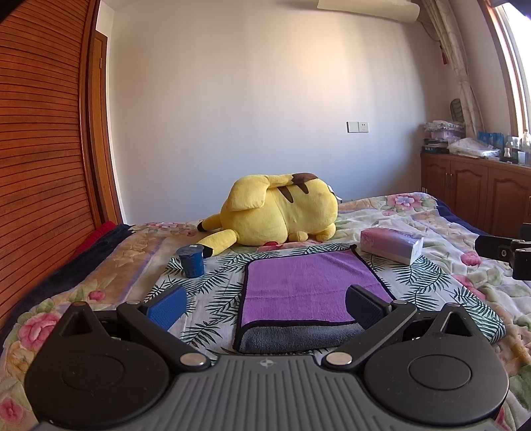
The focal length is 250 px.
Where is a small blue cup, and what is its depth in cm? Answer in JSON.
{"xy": [191, 262], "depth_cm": 54.4}
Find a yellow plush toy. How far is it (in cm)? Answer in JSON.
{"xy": [275, 212], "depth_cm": 74.9}
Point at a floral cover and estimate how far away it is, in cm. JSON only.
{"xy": [465, 298], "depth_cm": 34.9}
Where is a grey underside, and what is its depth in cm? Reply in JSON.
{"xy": [299, 341], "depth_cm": 31.7}
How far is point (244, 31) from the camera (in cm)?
136.7
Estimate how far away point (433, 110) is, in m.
1.545
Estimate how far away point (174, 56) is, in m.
1.399
